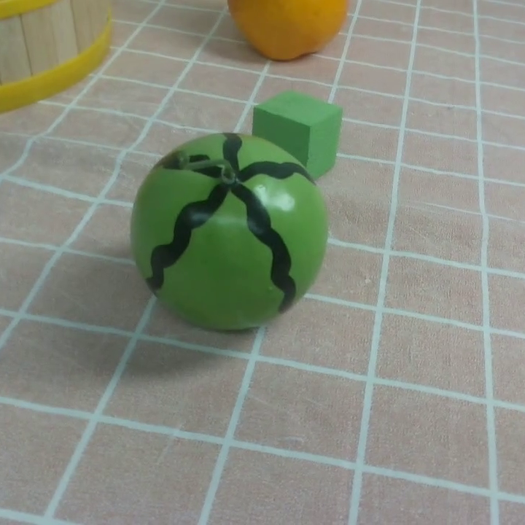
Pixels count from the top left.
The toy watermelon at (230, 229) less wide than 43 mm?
No
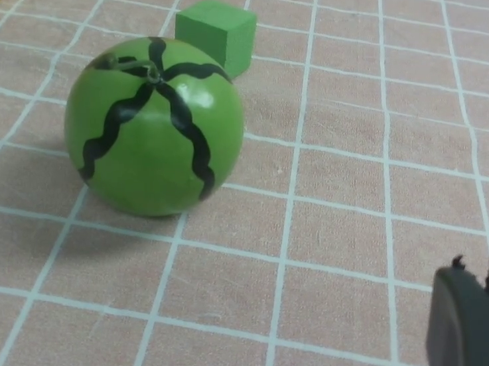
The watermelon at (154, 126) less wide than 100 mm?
Yes
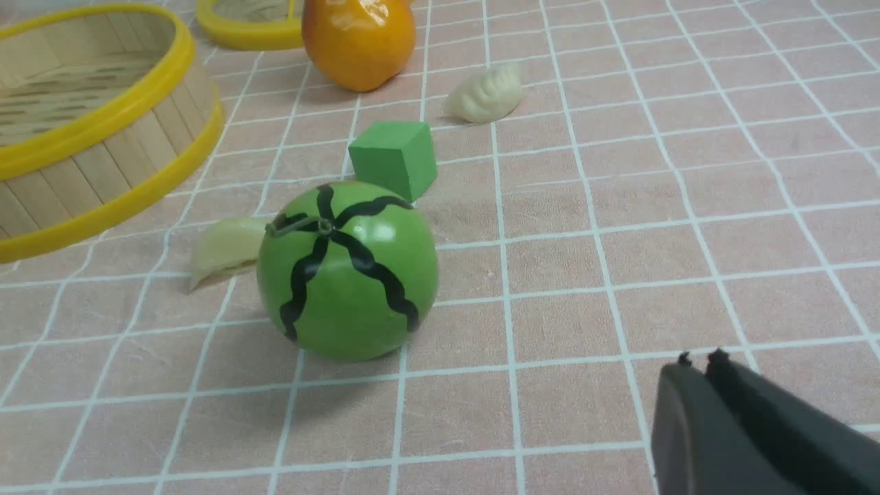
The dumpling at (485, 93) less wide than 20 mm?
No
